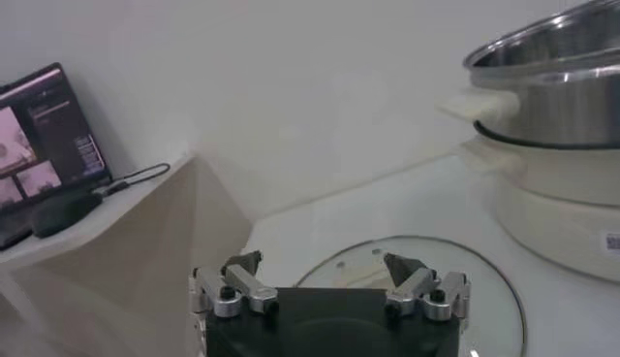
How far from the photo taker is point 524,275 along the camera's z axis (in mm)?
342

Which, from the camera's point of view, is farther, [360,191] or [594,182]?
[360,191]

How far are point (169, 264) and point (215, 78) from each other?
1.559 ft

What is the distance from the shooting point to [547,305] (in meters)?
0.304

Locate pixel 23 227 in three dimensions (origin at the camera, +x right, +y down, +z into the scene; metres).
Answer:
(-0.444, 0.073, 0.487)

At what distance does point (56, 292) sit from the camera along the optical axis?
84.9 cm

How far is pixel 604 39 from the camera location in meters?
0.387

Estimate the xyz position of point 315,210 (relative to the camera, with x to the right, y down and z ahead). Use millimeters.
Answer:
(8, 63, 657)

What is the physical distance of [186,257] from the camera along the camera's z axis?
2.585ft

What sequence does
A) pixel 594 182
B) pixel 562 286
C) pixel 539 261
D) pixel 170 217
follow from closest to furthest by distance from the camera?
pixel 594 182, pixel 562 286, pixel 539 261, pixel 170 217

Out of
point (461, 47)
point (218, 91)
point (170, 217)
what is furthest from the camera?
point (170, 217)

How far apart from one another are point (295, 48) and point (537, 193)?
0.460 m

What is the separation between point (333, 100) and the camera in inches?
24.74

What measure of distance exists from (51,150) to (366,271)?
69.4cm

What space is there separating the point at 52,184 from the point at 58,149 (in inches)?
3.08

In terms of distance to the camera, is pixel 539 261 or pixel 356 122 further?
pixel 356 122

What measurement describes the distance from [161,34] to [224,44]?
0.122 metres

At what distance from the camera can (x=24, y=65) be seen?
638 millimetres

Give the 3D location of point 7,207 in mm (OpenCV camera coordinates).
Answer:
(-667, 59, 693)

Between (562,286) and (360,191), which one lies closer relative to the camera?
(562,286)

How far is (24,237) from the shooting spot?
18.73 inches

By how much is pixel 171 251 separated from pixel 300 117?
46.1 centimetres

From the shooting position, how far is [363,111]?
2.074 feet
